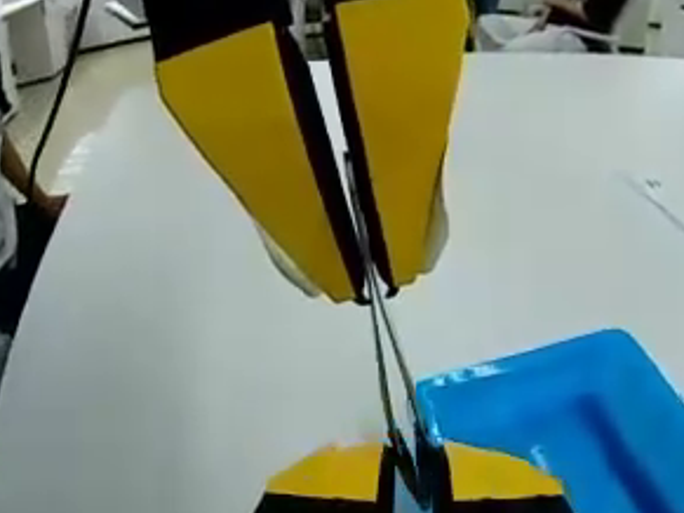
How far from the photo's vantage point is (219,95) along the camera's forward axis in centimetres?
7.2

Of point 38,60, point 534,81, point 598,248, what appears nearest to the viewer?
point 598,248

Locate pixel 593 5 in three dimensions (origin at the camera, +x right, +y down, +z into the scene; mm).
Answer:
(1129, -1158, 1873)

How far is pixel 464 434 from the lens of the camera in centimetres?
24.1

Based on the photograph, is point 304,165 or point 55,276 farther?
point 55,276

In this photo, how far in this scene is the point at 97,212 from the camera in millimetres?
443

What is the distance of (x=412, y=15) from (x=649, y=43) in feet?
13.450

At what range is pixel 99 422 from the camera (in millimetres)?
262

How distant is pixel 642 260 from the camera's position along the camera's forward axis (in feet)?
1.153

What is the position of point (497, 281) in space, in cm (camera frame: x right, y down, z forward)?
(11.1, 1.9, 34.6)

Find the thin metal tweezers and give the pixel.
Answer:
(386, 354)

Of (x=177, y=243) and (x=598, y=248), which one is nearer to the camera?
(x=598, y=248)

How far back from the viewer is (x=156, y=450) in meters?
0.248

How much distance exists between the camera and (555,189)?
441mm

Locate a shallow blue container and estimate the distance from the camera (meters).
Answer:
(654, 471), 0.200 meters

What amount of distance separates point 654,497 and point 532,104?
54.2 cm

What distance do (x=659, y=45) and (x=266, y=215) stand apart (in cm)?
373.1

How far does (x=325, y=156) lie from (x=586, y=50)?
226.9cm

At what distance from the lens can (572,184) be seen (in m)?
0.446
